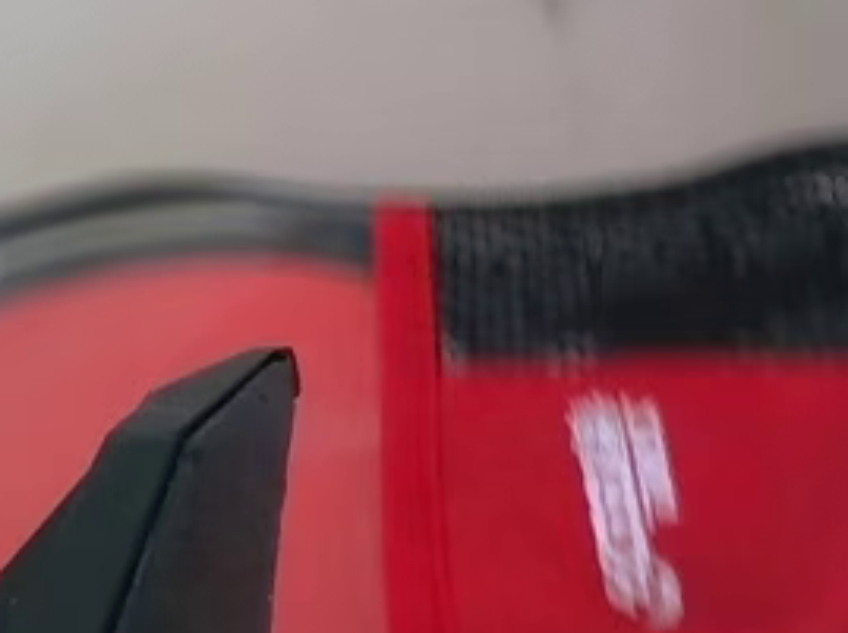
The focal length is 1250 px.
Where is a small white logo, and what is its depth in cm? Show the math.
Location: (616, 436)
Endpoints: (590, 519), (677, 502)
Size in pixels = √((677 - 590)² + (519 - 502)²) = 89 px
Real size ≈ 1.5 cm
Depth = focal length × real size / size in pixels = 1250 × 1.5 / 89 = 21.1 cm
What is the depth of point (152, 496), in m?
0.093
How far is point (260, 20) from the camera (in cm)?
33.1
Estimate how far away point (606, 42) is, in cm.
31.6
